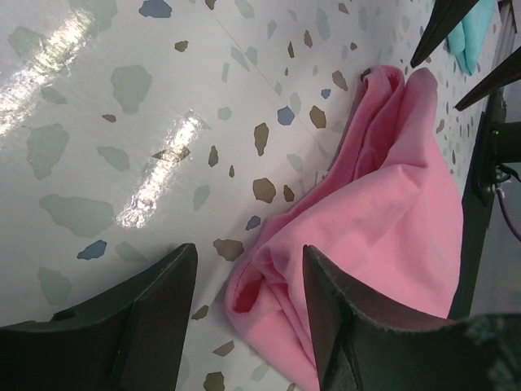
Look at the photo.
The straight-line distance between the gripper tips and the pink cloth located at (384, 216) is 9 centimetres.
